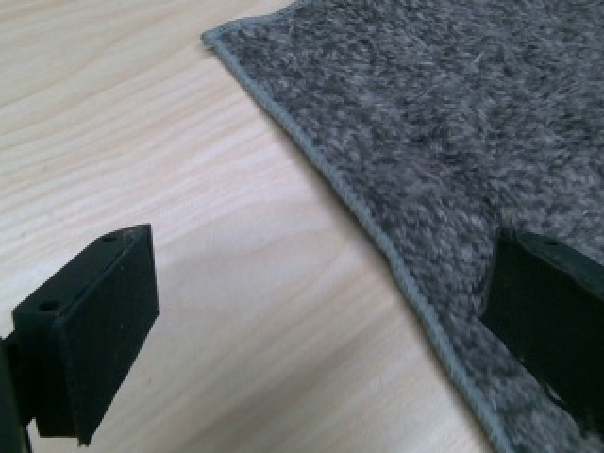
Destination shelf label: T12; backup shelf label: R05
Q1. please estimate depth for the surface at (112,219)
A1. about 148 millimeters

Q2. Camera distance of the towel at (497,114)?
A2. about 195 millimeters

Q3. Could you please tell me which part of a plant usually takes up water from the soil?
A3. The roots usually take up water from the soil.

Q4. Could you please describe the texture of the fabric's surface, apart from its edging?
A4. It looks fuzzy and mottled, with lighter and darker flecks of grey.

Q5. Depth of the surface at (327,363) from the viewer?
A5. about 137 millimeters

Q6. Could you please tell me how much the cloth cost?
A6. I can't tell from the photo.

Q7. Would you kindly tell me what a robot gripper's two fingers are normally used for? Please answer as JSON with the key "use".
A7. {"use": "grasping and holding objects"}

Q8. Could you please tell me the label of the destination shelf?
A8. The destination shelf label is T12.

